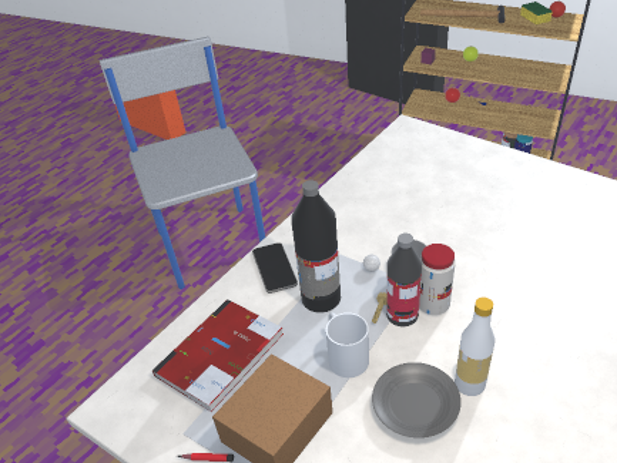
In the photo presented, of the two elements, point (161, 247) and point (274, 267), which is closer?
point (274, 267)

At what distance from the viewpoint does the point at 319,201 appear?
1.178m

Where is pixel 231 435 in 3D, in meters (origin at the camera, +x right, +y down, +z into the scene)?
(-0.133, 0.352, 1.059)

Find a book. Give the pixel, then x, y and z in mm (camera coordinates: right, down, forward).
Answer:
[218,354], at (-180, 248, 1248)

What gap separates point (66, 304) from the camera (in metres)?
2.642

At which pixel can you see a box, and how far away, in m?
(274, 415), 1.054 m

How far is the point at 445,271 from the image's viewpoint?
121.6 cm

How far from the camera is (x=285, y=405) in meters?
1.067

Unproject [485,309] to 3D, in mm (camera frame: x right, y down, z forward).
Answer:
(294, 130, 1007)

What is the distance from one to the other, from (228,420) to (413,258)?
17.93 inches

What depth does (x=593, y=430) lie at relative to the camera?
1069 mm

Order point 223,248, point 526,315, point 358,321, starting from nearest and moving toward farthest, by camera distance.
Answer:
1. point 358,321
2. point 526,315
3. point 223,248

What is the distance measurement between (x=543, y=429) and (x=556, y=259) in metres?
0.459

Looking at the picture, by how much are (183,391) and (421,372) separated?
18.26 inches

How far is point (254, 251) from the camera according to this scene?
1.491m

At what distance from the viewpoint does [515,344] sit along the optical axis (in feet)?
4.035

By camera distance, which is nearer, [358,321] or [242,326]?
[358,321]

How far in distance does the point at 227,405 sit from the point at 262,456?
11.1 centimetres

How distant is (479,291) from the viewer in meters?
1.347

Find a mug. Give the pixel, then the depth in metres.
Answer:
[348,334], 1.234 metres

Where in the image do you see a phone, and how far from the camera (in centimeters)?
(274,268), 144.2 centimeters
